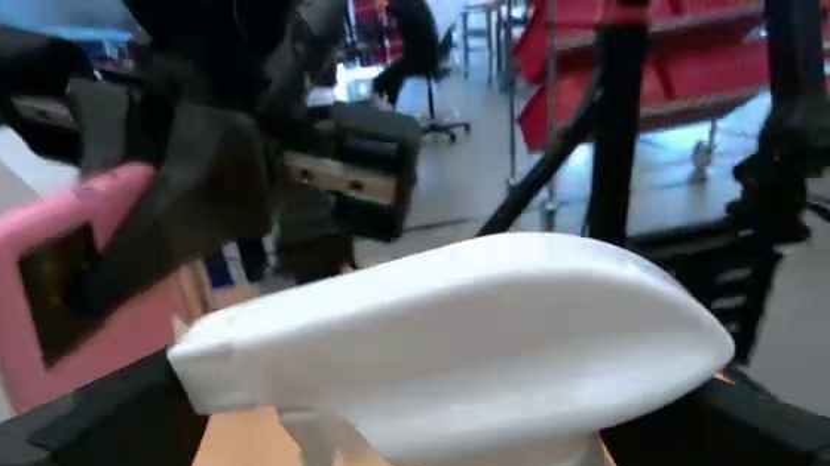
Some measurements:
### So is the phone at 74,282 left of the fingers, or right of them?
left

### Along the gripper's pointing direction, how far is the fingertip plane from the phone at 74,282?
roughly 1.5 in

